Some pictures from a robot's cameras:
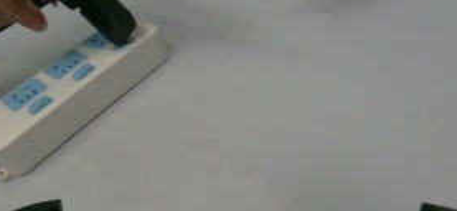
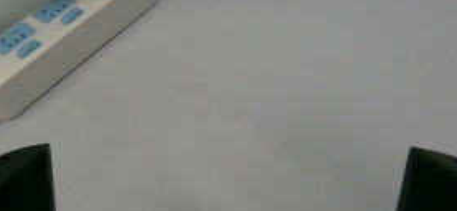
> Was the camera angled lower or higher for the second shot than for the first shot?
lower
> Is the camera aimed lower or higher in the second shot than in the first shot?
lower
